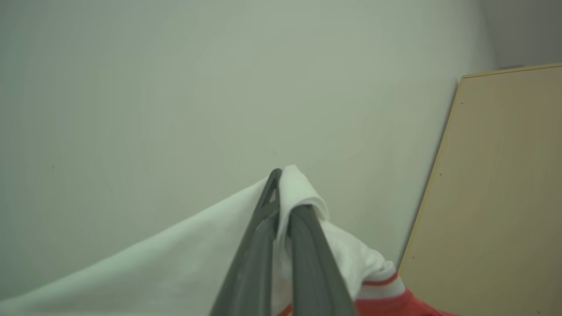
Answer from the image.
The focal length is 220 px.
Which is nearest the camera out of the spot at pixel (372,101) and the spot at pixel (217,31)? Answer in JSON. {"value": "spot at pixel (217,31)"}
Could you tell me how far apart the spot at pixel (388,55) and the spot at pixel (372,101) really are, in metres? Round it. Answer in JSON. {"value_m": 0.18}
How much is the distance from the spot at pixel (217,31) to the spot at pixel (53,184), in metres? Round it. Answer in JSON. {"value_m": 0.54}
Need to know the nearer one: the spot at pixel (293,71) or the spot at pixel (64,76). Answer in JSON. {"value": "spot at pixel (64,76)"}
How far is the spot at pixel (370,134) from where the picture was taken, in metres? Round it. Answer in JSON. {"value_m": 0.92}
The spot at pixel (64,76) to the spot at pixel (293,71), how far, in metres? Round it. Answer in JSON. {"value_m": 0.60}
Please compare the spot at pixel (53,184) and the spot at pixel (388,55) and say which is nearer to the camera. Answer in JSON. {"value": "spot at pixel (53,184)"}
